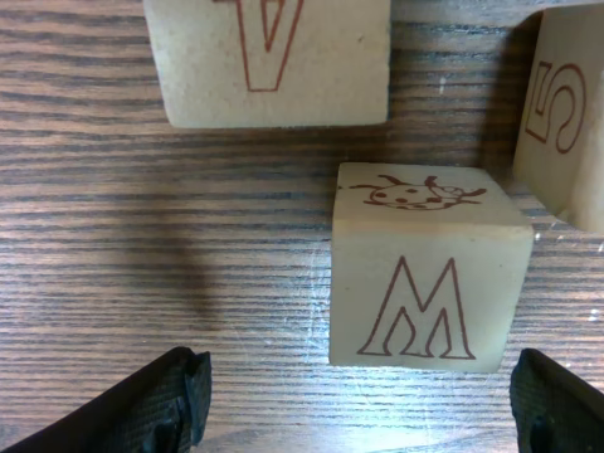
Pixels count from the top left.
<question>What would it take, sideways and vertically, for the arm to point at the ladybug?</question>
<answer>2 cm right and 5 cm up</answer>
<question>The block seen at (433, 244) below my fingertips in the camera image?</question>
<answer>no</answer>
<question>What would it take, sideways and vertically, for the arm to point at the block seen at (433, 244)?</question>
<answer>1 cm right and 4 cm up</answer>
